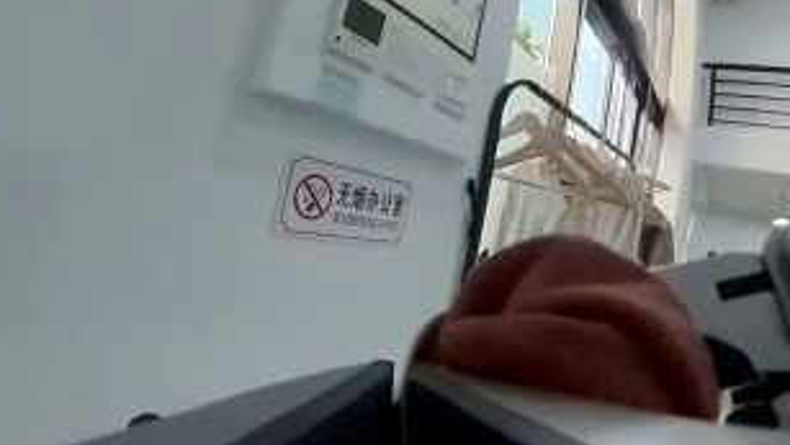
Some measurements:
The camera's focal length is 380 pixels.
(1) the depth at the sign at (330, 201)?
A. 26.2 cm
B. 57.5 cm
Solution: B. 57.5 cm
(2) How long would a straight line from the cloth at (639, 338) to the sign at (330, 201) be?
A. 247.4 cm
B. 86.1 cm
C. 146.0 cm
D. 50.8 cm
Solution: D. 50.8 cm
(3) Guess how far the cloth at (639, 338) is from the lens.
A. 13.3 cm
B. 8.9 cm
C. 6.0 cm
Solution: B. 8.9 cm
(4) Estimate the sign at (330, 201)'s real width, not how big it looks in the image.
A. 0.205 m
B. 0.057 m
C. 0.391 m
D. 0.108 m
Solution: D. 0.108 m
